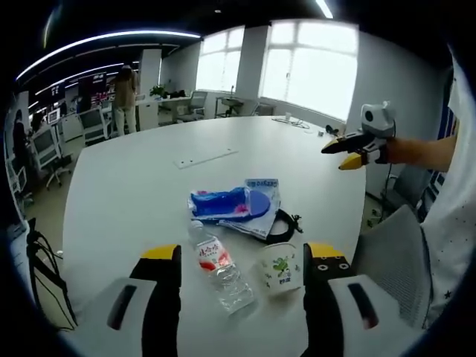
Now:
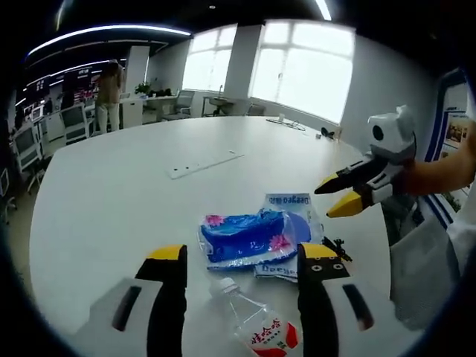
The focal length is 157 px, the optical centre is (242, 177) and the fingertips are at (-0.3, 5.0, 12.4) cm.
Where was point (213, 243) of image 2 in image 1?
[197, 205]
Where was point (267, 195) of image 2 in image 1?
[246, 179]
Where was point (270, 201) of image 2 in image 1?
[247, 184]
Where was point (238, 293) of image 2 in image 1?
[201, 228]
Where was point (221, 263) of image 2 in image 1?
[200, 217]
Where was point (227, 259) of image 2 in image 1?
[205, 215]
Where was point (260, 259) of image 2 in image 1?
[226, 216]
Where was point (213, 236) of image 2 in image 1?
[198, 200]
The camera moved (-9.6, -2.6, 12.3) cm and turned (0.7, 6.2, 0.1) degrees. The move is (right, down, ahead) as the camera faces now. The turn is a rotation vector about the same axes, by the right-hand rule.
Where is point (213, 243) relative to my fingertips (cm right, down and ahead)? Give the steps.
Same point in image 1: (197, 205)
Lens distortion: small
With the camera's turn undone = (197, 205) rotated by (-0.7, -6.2, -0.1) degrees = (178, 208)
Disparity in x = 178 - 213 = -35 px
Pixels from centre = 178 - 242 = -64 px
Depth = (focal length × move right - pixels from centre × move ahead) / disparity = (157 × (-9.6) - (-64) × 12.3) / (-35) = (-1507.2 - (-787.2)) / (-35) = -720 / (-35) = 20.6 cm
Right of the camera ≈ -4.2 cm
Down from the camera ≈ 9.5 cm
From the fingertips = (right, down, depth) - fingertips = (-4.2, 9.5, 20.6) - (-0.3, 5.0, 12.4) = (-3.9, 4.5, 8.2) cm
Would closing now pinch that exact spot? no
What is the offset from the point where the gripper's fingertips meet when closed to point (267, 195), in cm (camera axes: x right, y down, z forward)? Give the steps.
Same point in image 1: (246, 179)
Lens distortion: small
With the camera's turn undone = (246, 179) rotated by (-0.7, -6.2, -0.1) degrees = (229, 181)
Disparity in x = 229 - 267 = -38 px
Pixels from centre = 229 - 242 = -13 px
Depth = (focal length × move right - pixels from centre × move ahead) / disparity = (157 × (-9.6) - (-13) × 12.3) / (-38) = (-1507.2 - (-159.9)) / (-38) = -1347.3 / (-38) = 35.5 cm
Right of the camera ≈ 5.8 cm
Down from the camera ≈ 4.2 cm
From the fingertips = (right, down, depth) - fingertips = (5.8, 4.2, 35.5) - (-0.3, 5.0, 12.4) = (6.1, -0.8, 23.1) cm
Would closing now pinch that exact spot? no
